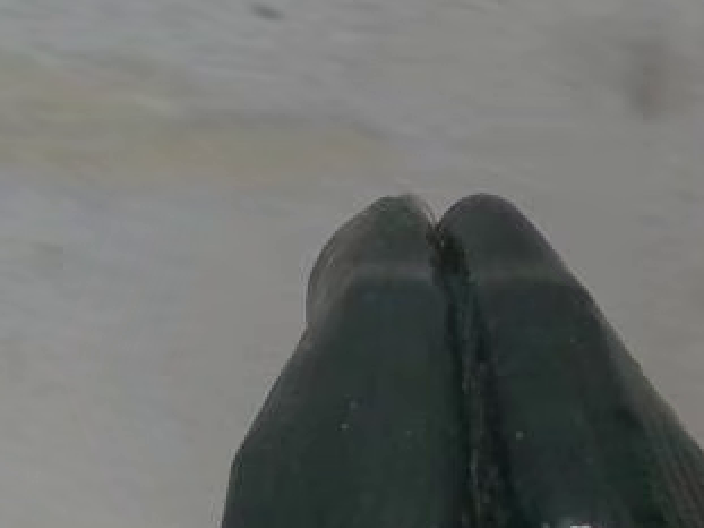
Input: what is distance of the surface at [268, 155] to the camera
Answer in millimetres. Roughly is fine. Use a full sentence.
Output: The surface at [268, 155] appears at a camera distance of 219mm.
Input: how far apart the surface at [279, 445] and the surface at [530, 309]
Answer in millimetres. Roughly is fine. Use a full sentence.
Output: The real-world distance between the surface at [279, 445] and the surface at [530, 309] is approximately 22mm.
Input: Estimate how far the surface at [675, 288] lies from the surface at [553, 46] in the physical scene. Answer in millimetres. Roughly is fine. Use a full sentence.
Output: The distance of the surface at [553, 46] from the surface at [675, 288] is about 62mm.
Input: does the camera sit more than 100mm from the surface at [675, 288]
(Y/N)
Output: Y
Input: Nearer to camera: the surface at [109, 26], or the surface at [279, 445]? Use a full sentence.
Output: In this photo, of the surface at [109, 26] and the surface at [279, 445], the one closer to the camera is the surface at [279, 445].
